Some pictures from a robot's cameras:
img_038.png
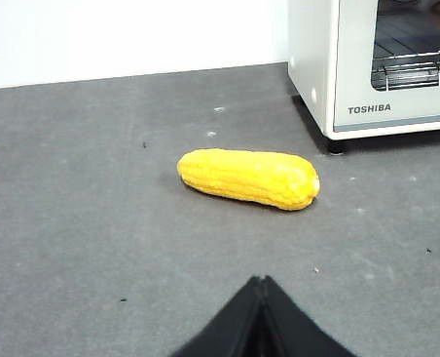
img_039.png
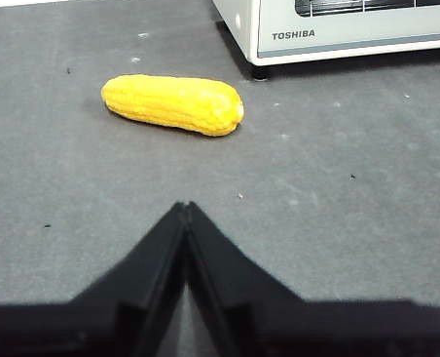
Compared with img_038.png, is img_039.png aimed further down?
Yes
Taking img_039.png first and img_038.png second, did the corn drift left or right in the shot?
Right
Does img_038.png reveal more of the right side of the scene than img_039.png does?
No
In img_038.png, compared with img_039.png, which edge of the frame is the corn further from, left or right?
Left
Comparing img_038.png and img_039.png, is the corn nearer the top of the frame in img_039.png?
Yes
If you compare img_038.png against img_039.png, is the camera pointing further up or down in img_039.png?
Down
